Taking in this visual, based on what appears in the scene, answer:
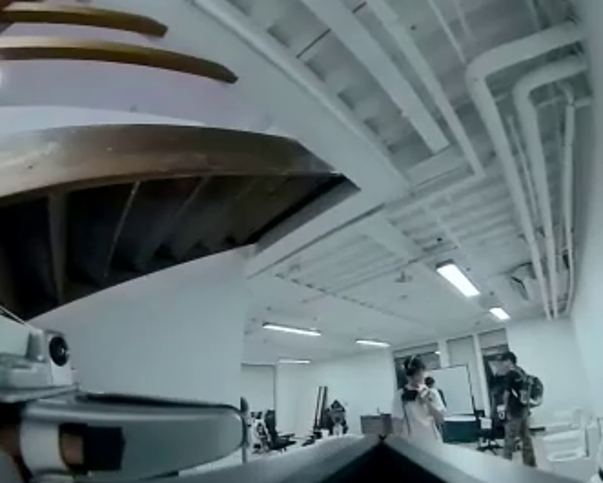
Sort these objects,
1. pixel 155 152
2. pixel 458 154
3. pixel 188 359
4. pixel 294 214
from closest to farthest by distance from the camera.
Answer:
pixel 155 152 → pixel 458 154 → pixel 188 359 → pixel 294 214

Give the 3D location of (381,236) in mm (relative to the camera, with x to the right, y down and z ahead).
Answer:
(615, -55, 2091)

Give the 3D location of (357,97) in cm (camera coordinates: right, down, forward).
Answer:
(25.9, -76.5, 139.8)

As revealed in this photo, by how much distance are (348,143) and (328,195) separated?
568 mm

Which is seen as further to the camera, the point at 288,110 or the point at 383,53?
the point at 288,110

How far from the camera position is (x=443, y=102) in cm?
102.7

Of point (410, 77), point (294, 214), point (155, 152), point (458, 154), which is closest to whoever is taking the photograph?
point (155, 152)

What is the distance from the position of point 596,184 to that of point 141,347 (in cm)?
282.2

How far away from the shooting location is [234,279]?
2.32 metres

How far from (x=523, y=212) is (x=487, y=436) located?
13.413 feet

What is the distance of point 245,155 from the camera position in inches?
43.84

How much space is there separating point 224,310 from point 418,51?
2.01m

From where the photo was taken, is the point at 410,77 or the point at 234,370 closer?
the point at 410,77

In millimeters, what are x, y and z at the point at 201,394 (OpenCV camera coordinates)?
(-730, 987, 1707)

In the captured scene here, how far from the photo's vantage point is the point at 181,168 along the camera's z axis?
900 millimetres

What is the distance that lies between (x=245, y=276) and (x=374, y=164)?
4.774 feet

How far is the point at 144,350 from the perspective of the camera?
5.249 feet

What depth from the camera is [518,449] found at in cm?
210.5

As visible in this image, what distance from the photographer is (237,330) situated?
2.13 meters

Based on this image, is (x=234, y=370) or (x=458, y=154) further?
(x=234, y=370)

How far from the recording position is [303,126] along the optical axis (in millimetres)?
1321

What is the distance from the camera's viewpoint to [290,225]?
7.055 feet

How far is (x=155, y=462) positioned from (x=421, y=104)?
1.34m
